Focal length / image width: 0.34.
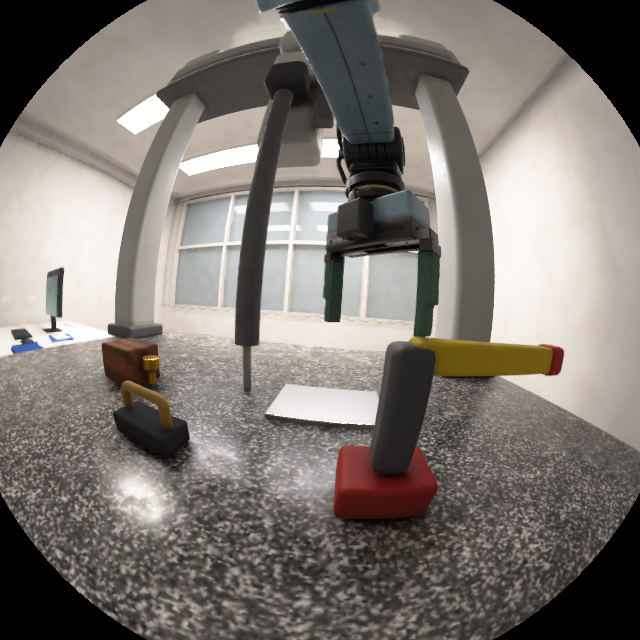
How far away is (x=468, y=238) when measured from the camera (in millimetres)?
596

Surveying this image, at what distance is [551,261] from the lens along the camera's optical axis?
37.25 inches

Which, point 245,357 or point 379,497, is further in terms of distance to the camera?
point 245,357

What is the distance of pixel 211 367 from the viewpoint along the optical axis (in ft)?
1.936

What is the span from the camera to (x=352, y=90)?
0.335 feet

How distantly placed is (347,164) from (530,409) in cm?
64.2

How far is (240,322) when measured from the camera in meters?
0.432

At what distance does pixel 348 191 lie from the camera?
215 mm

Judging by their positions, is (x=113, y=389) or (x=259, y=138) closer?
(x=113, y=389)

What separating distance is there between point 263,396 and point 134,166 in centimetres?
395.4

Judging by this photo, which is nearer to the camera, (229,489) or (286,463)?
(229,489)

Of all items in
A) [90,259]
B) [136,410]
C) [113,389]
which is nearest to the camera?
[136,410]

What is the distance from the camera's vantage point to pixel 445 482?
19.1cm

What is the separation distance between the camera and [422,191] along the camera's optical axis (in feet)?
9.354

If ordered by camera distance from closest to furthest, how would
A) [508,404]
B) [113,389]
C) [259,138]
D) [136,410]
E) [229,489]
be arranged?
[229,489], [136,410], [113,389], [508,404], [259,138]

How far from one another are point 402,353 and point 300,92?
783mm

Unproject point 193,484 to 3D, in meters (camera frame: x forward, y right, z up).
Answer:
(0.169, -0.143, -0.186)

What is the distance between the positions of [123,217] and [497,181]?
501.4cm

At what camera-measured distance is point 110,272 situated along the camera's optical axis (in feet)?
7.105

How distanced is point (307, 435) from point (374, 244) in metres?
0.291

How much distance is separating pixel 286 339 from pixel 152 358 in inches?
112.19

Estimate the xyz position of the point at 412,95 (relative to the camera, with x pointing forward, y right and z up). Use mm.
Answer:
(710, 541, 1314)

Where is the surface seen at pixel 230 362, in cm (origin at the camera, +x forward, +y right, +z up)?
(66.6, -29.2, -13.9)
